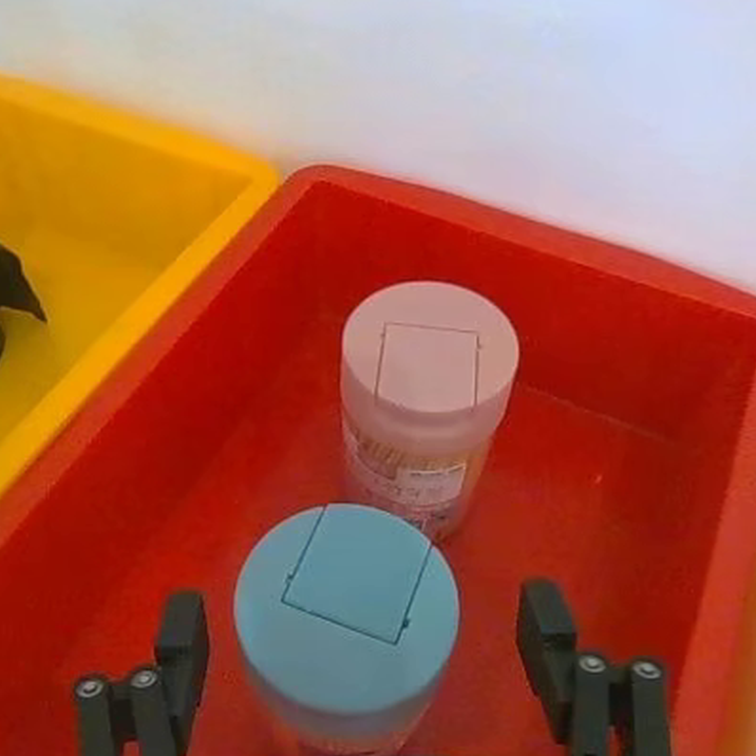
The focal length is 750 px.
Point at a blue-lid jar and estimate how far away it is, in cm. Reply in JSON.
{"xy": [348, 595], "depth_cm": 16.3}
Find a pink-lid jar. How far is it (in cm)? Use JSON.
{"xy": [428, 346], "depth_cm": 20.9}
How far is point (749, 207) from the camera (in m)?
0.231
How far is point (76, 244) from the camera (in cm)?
35.0
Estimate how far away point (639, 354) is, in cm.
26.4
